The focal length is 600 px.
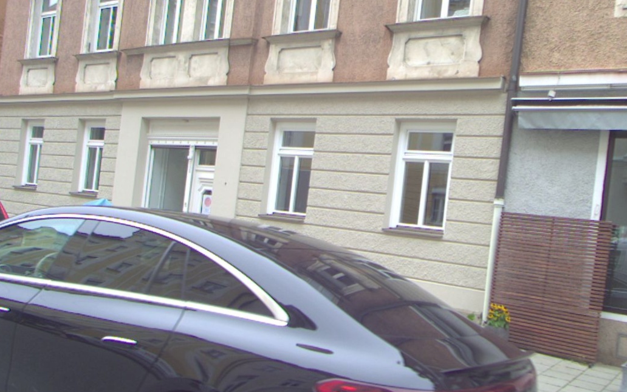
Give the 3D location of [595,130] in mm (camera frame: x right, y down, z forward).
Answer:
(3907, -870, 8157)

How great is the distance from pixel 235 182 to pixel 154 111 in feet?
9.90

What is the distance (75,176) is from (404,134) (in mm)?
9155

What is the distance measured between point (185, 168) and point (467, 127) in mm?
7922

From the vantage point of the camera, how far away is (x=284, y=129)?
11781 millimetres

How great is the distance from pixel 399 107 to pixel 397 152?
71cm

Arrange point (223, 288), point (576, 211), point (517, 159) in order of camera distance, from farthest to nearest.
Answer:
point (517, 159) > point (576, 211) > point (223, 288)

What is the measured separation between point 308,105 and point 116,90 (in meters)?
5.72

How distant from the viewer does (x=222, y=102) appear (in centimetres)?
1249

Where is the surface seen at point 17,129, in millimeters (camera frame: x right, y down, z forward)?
(-8094, -1715, 17138)

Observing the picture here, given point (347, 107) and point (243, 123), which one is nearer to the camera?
point (347, 107)

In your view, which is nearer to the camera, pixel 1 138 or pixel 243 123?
pixel 243 123

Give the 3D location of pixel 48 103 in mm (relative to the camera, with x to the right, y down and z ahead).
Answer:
(-6899, -2285, 16304)

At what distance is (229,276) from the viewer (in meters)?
2.79

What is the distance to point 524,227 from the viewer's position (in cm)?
840

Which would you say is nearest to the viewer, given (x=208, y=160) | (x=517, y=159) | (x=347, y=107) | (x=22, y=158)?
(x=517, y=159)

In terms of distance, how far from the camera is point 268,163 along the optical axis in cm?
1170

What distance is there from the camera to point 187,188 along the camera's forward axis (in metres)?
15.0

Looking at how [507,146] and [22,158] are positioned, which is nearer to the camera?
[507,146]

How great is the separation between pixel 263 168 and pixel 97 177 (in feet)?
18.4

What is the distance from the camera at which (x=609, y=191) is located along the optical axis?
7977 millimetres

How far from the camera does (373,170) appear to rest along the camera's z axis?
1018cm

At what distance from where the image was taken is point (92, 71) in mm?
15313
